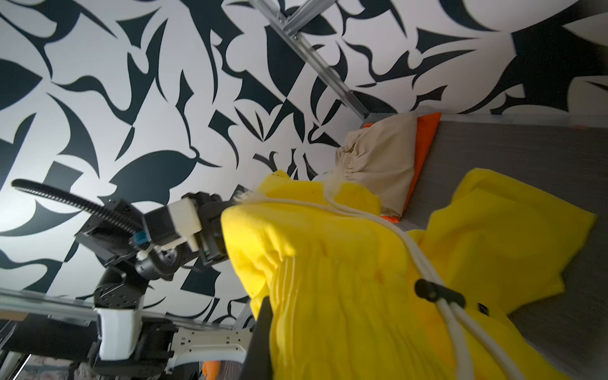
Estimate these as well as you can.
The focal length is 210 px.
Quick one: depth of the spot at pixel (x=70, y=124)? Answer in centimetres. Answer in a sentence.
The spot at pixel (x=70, y=124) sits about 53.9 cm away.
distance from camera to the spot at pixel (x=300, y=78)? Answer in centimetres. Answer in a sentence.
It's 73.4 cm away.
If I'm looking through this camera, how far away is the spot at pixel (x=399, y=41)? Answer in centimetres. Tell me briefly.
Close to 48.2 cm.
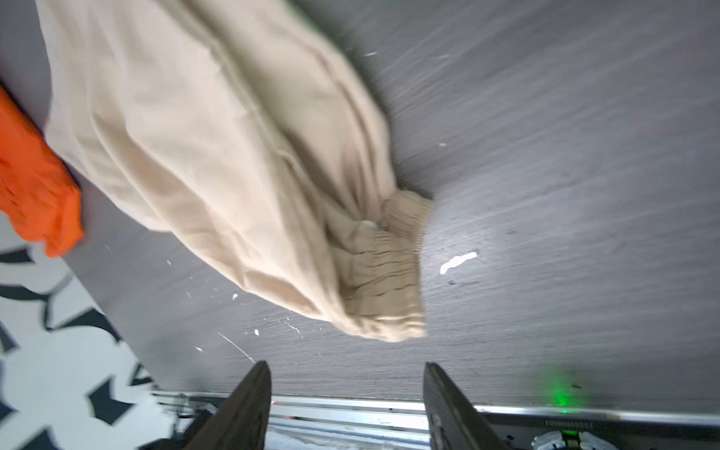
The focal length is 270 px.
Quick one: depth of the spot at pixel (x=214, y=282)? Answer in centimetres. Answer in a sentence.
The spot at pixel (x=214, y=282) sits about 38.3 cm away.
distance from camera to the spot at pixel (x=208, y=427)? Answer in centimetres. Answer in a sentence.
It's 6.2 cm away.
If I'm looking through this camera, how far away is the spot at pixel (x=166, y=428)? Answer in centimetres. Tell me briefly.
Close to 71.8 cm.
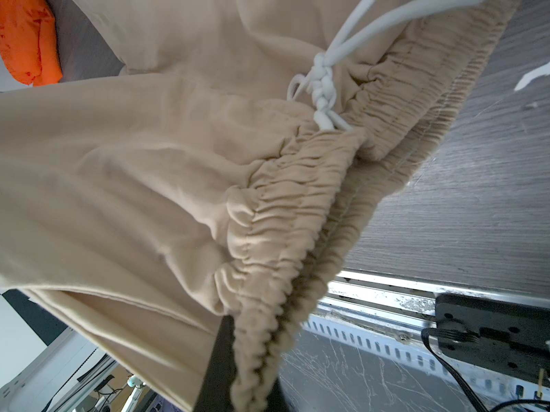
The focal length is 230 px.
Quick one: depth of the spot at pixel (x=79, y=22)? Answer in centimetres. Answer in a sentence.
The spot at pixel (x=79, y=22) sits about 32.1 cm away.
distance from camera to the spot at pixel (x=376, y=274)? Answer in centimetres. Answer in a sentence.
It's 25.7 cm away.
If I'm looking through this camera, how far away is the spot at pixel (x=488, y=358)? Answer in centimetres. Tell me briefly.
Close to 22.5 cm.
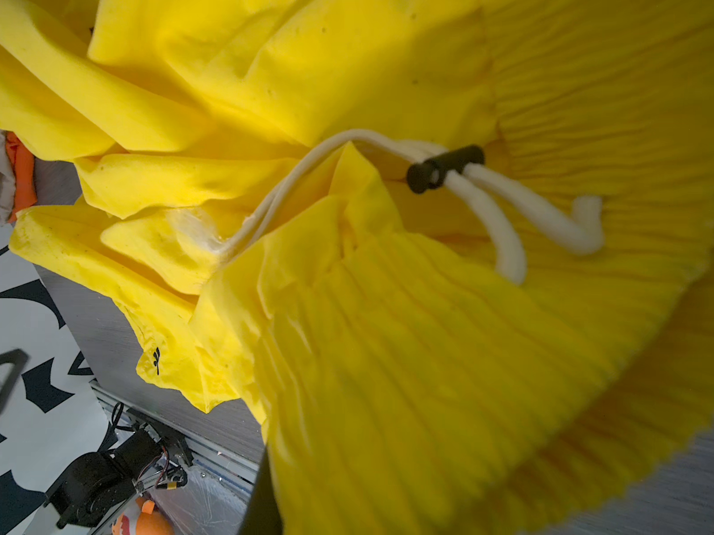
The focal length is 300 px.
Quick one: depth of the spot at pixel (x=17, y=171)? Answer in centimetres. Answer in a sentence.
The spot at pixel (x=17, y=171) sits about 33.5 cm away.
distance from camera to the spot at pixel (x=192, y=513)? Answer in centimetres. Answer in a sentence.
It's 58.4 cm away.
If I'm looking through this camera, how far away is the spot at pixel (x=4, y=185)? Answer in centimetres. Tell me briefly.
Close to 34.0 cm.
